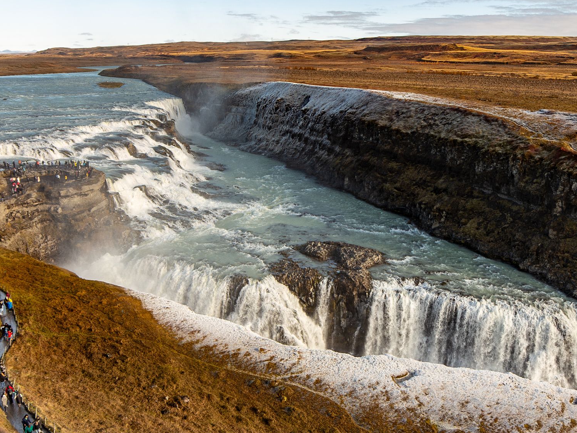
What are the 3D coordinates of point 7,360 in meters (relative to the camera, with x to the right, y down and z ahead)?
(-13.61, 7.08, 27.42)

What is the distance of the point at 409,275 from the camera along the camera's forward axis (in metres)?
35.3

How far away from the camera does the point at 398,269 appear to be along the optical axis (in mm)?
36130

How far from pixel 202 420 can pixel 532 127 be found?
38946 millimetres

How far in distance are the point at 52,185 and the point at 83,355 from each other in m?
22.0

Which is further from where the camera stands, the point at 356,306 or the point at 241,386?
the point at 356,306

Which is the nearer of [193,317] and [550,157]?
[193,317]

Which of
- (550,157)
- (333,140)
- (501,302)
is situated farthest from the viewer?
(333,140)

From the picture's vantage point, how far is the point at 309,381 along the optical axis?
28.6 metres

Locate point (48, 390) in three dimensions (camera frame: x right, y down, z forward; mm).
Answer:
(-11099, 8193, 26096)

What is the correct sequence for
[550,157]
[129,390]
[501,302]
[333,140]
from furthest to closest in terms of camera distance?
1. [333,140]
2. [550,157]
3. [501,302]
4. [129,390]

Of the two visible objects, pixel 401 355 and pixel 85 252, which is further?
pixel 85 252

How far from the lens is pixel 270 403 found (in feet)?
88.1

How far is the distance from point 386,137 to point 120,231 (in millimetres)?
27520

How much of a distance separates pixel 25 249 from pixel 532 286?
120ft

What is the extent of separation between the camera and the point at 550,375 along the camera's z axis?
29454 mm

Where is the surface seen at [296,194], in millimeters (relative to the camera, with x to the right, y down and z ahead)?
(1095, -2121, 55047)

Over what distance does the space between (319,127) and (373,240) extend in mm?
27852

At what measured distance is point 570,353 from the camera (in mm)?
29883

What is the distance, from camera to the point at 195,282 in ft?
119

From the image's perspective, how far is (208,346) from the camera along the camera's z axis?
31129mm

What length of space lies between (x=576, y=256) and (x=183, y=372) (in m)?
26.2

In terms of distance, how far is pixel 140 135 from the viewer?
64.7m
